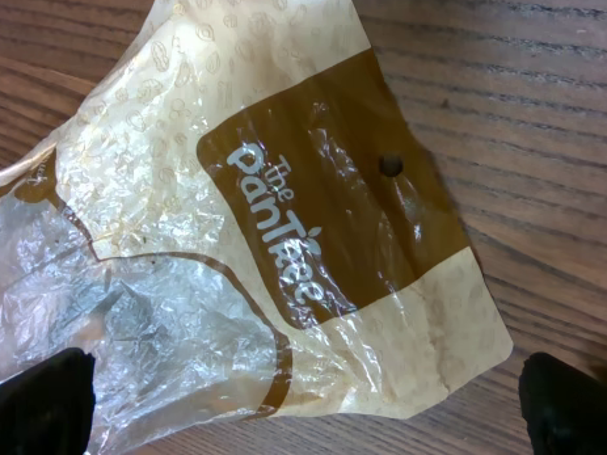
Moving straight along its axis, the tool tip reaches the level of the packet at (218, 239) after 0.051 m.
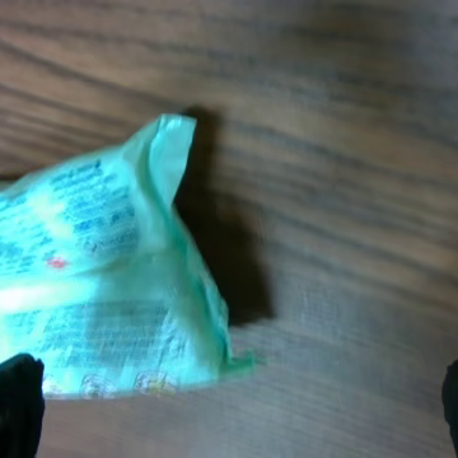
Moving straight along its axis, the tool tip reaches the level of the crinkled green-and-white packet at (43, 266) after 0.027 m.
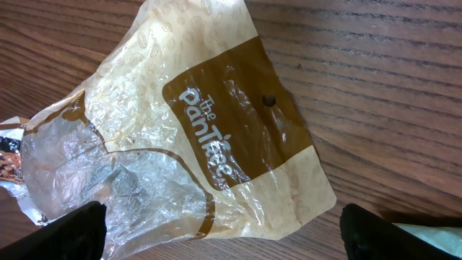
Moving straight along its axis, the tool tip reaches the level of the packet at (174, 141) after 0.051 m.
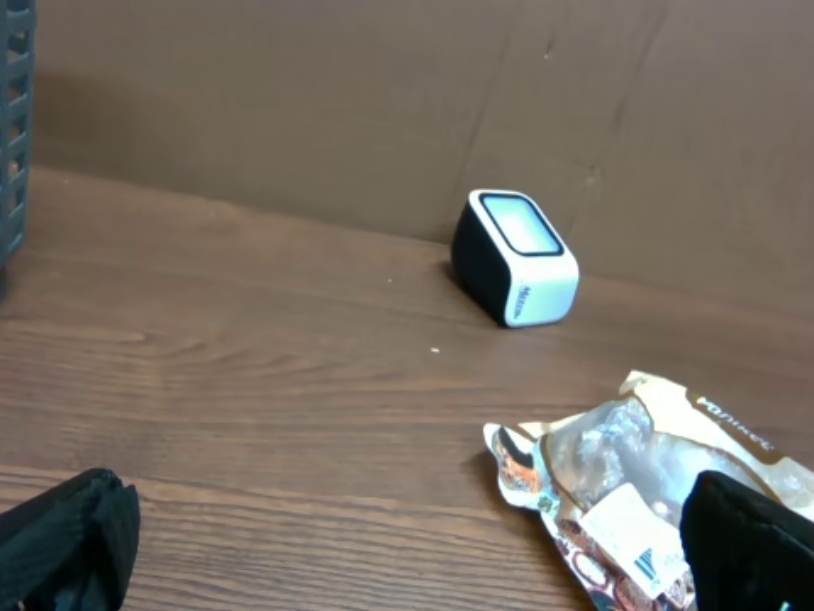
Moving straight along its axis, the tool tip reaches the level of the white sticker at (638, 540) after 0.131 m.
